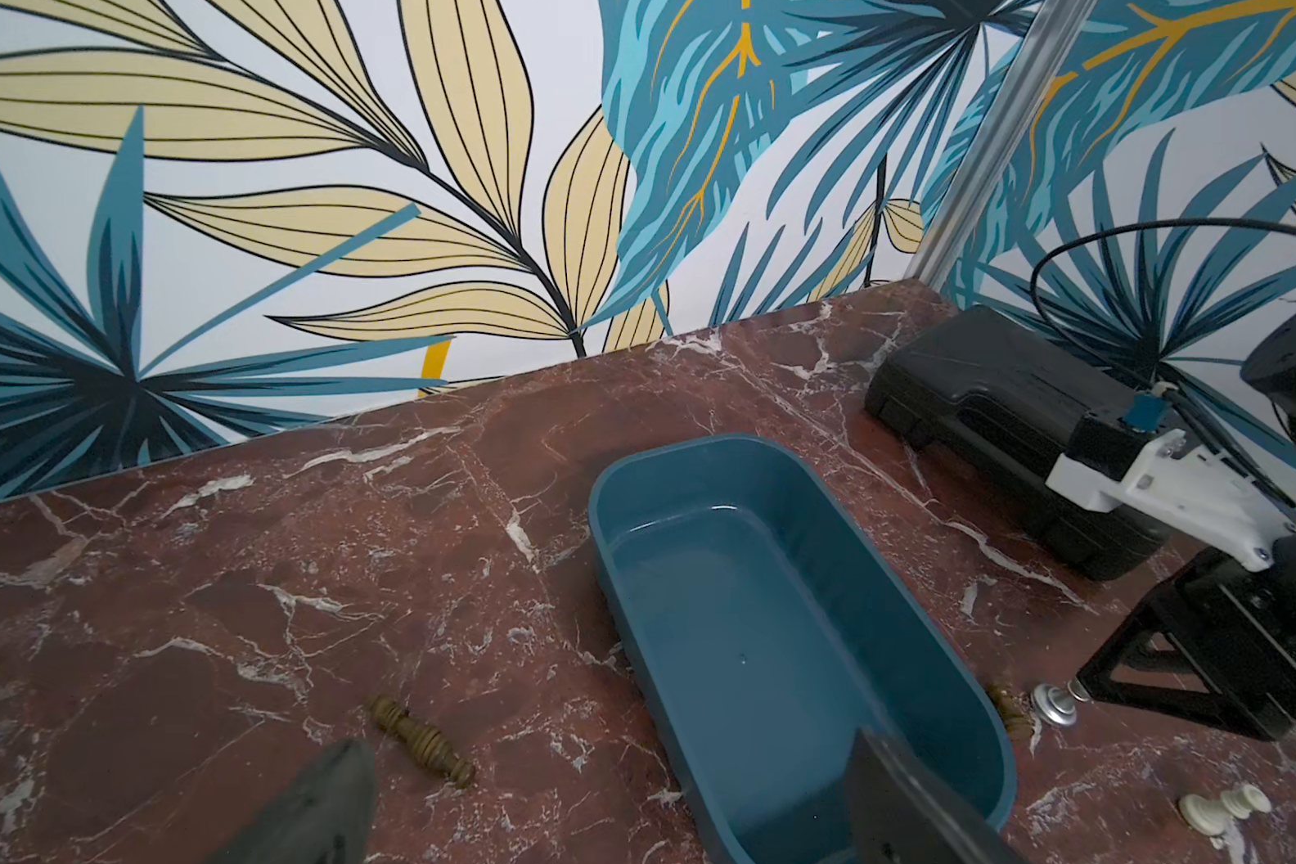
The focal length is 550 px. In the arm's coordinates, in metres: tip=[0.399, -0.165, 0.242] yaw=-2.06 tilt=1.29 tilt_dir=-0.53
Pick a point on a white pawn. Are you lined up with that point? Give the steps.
White pawn: pixel (1208, 814)
Spot straight below the gripper: below the picture
Error right in the picture ~ 0.385 m
Error up in the picture ~ 0.060 m
Picture right, in the arm's axes = (cos(yaw), sin(yaw)) = (cos(-2.06), sin(-2.06)) = (-0.470, -0.883)
Picture up, in the arm's axes = (-sin(yaw), cos(yaw)) = (0.883, -0.470)
Move = error right * picture right + error up * picture up = 0.385 * (-0.470, -0.883) + 0.060 * (0.883, -0.470) = (-0.128, -0.368) m
Goal = tip + move = (0.399, -0.165) + (-0.128, -0.368) = (0.271, -0.533) m
Distance to move = sqrt((-0.128)**2 + (-0.368)**2) = 0.390 m
Lined up (within 0.02 m)? 0.390 >= 0.02, so no
